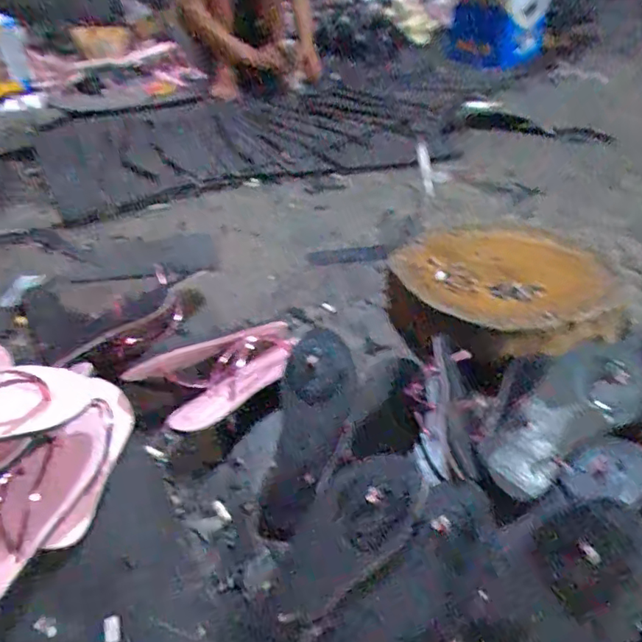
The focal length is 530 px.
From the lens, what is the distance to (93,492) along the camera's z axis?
0.609 meters

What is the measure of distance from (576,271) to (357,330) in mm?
380

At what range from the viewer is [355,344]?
2.952 ft

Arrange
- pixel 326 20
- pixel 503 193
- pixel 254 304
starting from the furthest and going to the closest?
pixel 326 20 → pixel 503 193 → pixel 254 304

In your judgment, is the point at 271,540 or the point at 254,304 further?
the point at 254,304

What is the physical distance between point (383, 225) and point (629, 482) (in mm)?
763

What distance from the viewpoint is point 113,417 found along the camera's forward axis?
0.703 metres

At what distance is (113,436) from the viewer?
27.11 inches

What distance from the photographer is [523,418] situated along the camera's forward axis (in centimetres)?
62.0

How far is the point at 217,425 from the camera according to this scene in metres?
0.703

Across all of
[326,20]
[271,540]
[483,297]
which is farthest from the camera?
[326,20]

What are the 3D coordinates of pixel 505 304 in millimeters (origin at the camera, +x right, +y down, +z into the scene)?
(266, -24, 765)

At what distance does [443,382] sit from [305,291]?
0.445 metres

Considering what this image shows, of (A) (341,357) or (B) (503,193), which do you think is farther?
(B) (503,193)

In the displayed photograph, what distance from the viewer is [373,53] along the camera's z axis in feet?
6.716

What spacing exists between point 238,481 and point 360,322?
1.183ft

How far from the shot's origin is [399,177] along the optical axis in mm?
1211

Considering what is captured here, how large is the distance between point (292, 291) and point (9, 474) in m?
0.621

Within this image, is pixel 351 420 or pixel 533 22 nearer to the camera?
pixel 351 420

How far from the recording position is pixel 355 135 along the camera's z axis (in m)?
1.492

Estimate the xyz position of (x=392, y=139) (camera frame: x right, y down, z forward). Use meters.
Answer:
(0.203, -0.518, 1.513)

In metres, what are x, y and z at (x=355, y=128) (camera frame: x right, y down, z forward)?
(0.097, -0.547, 1.508)

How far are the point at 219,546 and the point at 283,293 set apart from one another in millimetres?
571
